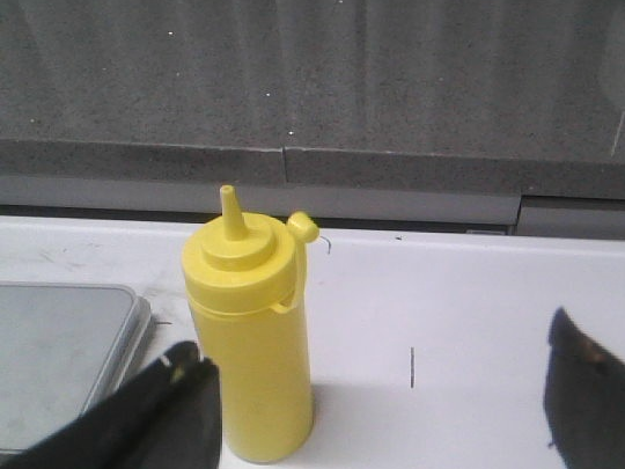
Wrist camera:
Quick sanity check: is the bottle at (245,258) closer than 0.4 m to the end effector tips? Yes.
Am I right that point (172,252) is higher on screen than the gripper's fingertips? Yes.
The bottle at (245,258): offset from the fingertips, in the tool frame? 0.064 m to the left, 0.045 m down, 0.160 m forward.
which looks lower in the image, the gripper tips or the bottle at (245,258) The gripper tips.
